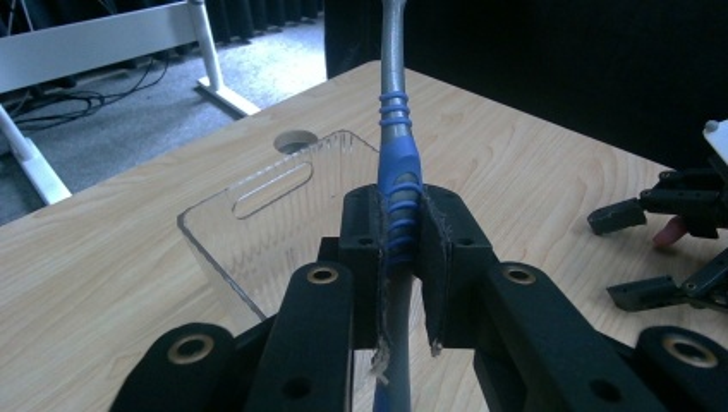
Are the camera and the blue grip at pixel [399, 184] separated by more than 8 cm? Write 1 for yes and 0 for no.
1

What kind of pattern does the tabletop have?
The tabletop has a light wood-grain pattern.

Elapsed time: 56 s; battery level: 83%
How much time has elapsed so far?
The elapsed time is 56 seconds.

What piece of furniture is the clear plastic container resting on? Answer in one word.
Table

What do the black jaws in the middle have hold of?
They are holding a grey and blue toothbrush-like handle.

